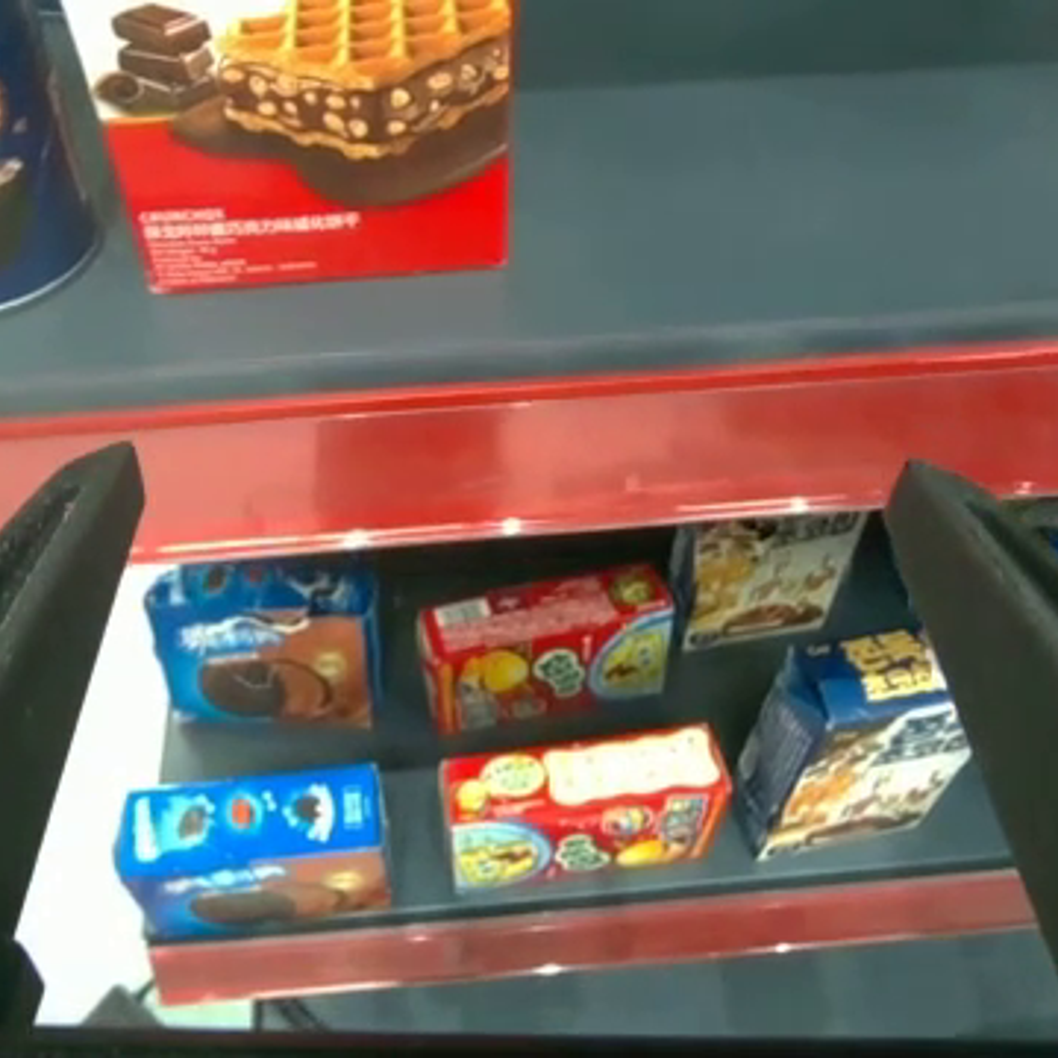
Need depth of the red carton at (545,648) from the camera.
A: 533mm B: 253mm
Answer: A: 533mm
What is the real-world size of the red carton at (545,648) at its longest?
A: 142mm B: 44mm C: 24mm D: 79mm
Answer: A: 142mm
Guess how far the wafer box at (304,116) is from the lens.
A: 102mm B: 48mm C: 214mm
Answer: C: 214mm
